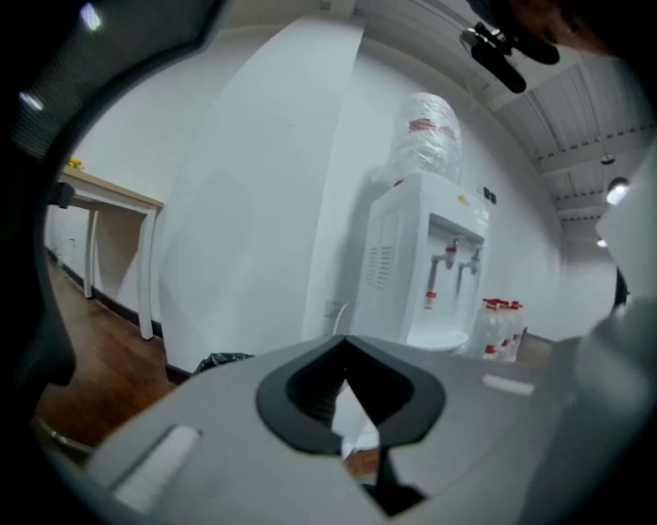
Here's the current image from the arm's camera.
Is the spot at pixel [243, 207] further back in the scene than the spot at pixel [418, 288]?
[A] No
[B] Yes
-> B
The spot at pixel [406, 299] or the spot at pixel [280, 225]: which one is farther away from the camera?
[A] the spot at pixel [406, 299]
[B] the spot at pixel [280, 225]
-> B
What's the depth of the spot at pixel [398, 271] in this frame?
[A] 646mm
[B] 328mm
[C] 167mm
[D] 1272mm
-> B
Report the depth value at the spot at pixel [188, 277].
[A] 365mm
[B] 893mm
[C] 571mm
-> A
